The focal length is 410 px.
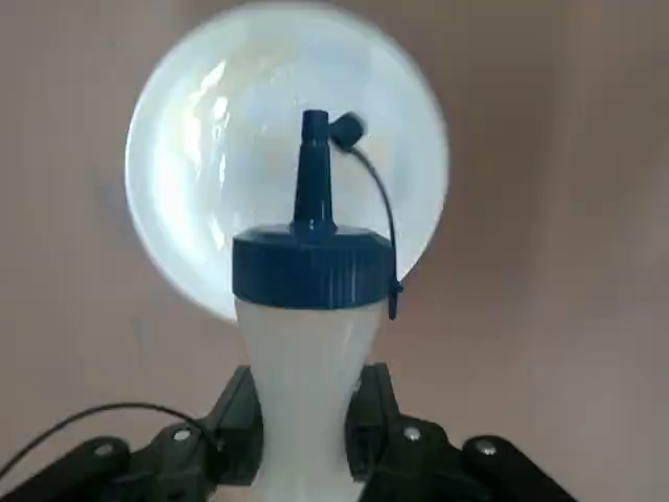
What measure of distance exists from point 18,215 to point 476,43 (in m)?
0.29

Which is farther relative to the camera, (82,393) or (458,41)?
(82,393)

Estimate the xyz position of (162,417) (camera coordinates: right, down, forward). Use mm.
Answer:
(-128, 118, 293)

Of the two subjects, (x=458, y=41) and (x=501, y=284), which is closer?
(x=458, y=41)

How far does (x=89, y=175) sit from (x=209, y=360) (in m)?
0.14

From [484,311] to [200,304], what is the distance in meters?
0.21

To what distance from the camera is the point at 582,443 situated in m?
0.39

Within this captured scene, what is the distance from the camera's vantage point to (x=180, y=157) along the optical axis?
0.23 meters

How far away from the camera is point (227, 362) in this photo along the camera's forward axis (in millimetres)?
287

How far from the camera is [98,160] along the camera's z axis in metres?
0.23

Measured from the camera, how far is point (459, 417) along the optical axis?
346 millimetres

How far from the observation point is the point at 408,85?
22.7cm

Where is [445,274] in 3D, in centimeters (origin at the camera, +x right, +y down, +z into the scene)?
(7.8, 1.4, 29.4)

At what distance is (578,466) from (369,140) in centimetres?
38.8

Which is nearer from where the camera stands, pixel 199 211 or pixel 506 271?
pixel 199 211

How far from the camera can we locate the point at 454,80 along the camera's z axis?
0.25 m

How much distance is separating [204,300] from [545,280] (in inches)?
9.89

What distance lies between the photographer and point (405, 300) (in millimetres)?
295

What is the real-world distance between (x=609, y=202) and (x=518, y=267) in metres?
0.08

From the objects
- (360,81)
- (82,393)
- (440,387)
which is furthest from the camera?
(440,387)

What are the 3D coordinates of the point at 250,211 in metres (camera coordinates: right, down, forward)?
(-0.054, -0.027, 0.250)

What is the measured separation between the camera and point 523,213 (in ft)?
0.95

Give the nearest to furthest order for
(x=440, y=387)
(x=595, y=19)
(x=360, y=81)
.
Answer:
(x=360, y=81), (x=595, y=19), (x=440, y=387)
